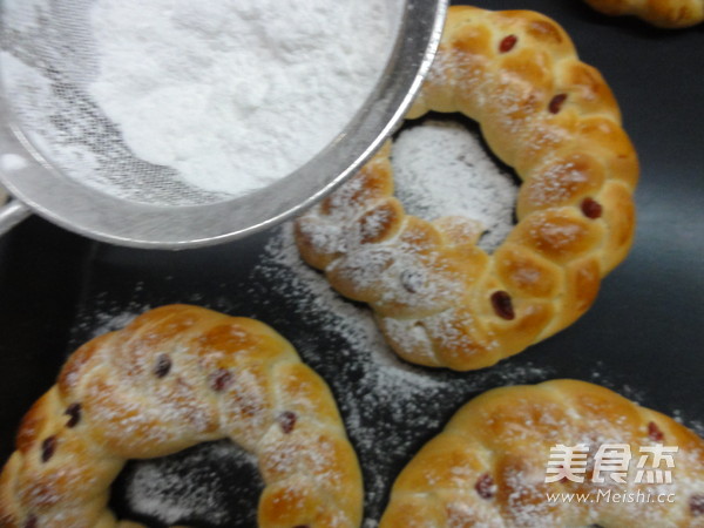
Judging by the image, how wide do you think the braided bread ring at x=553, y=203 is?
4.7 in
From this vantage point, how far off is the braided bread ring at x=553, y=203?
11.8 in
